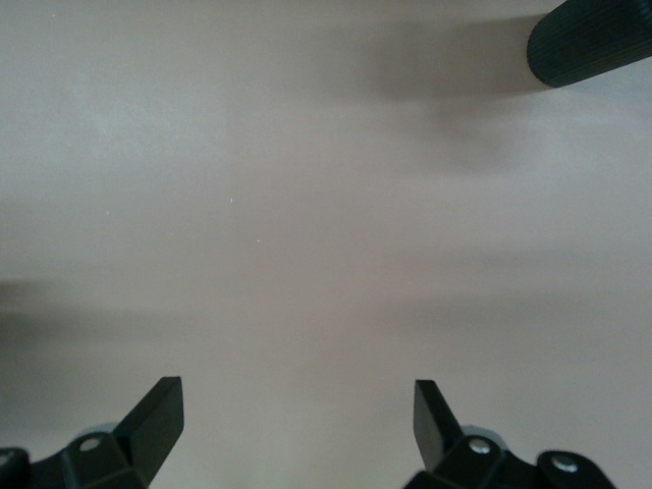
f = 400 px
(1) how far do I still have to push forward to be even with the black ribbed cylinder
Solution: Around 254 mm.
(2) Should the end effector go left or right so it's aligned with the black ribbed cylinder?
Solution: Right.
(3) To aim straight at the black ribbed cylinder, how far up or down in the end effector's frame should the gripper travel?
Solution: Up: 240 mm.
